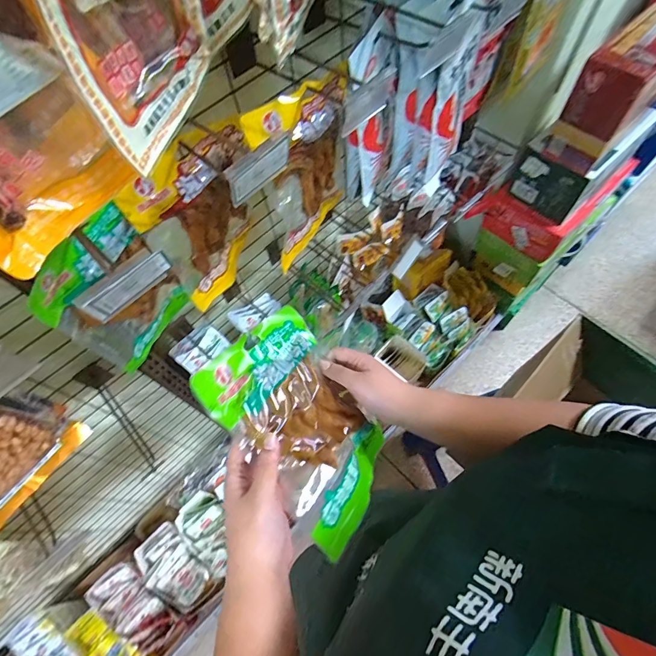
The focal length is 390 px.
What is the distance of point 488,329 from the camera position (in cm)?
136.1

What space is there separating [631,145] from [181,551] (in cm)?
151.6

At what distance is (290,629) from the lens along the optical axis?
29.8 centimetres

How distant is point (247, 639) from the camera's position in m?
0.284

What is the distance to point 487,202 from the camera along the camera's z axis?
3.391ft

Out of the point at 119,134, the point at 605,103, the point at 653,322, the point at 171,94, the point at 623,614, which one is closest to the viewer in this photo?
the point at 623,614

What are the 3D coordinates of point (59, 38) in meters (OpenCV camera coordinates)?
(-0.143, -0.154, 0.209)

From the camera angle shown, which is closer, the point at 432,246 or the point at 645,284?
the point at 432,246

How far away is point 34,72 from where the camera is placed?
0.216 m

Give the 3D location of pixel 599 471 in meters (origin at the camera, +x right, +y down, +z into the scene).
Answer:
(0.168, 0.089, 0.243)

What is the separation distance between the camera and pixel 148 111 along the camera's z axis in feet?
0.914

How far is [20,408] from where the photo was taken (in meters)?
0.420

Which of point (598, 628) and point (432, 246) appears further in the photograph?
point (432, 246)

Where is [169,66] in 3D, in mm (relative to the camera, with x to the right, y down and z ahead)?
(-115, -190, 284)

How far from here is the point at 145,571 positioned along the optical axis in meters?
0.984

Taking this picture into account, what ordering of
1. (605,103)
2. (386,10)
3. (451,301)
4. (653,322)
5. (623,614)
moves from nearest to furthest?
(623,614)
(386,10)
(605,103)
(451,301)
(653,322)

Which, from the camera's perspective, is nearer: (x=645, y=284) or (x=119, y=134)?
(x=119, y=134)

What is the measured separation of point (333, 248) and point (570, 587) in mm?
680

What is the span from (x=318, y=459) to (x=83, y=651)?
3.311 feet

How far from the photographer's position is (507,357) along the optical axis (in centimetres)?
149.7

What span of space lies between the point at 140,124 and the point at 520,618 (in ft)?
1.243

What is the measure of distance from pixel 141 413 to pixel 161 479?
28.3cm

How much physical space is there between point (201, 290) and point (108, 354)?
14.2 centimetres
